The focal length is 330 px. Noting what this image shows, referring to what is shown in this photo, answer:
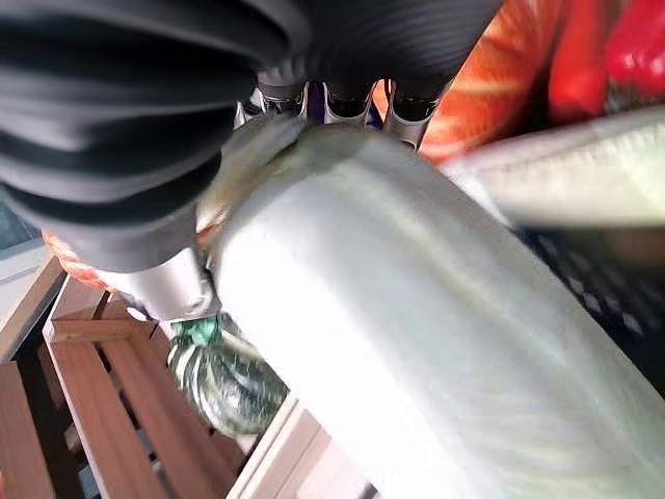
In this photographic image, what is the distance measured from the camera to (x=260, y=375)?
32.7 centimetres

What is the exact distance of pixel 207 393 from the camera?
1.166ft

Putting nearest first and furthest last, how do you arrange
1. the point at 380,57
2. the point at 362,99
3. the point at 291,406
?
the point at 380,57 → the point at 362,99 → the point at 291,406

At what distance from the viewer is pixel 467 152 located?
318 millimetres

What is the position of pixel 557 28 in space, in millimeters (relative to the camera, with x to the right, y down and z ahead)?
(213, -206, 285)

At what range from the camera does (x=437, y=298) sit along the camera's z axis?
87 millimetres

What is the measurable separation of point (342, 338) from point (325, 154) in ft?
0.178

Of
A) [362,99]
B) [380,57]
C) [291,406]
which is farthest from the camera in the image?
[291,406]

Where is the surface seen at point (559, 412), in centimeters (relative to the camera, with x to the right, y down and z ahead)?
(6.1, 3.7, 8.2)

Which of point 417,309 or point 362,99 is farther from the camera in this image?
point 362,99

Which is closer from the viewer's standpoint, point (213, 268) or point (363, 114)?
point (213, 268)

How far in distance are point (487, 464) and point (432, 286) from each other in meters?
0.045

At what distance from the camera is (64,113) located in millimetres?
42

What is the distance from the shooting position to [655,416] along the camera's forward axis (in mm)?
87

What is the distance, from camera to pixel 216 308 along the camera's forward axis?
0.103 meters

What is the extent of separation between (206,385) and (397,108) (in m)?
0.338

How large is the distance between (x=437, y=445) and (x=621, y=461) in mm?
45

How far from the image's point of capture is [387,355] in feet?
0.280

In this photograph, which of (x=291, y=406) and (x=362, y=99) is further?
(x=291, y=406)

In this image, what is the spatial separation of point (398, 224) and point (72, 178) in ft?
0.236

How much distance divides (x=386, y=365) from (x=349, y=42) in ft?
0.244

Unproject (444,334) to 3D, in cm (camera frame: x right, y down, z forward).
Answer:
(3.4, 1.8, 8.5)

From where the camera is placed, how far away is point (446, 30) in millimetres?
70
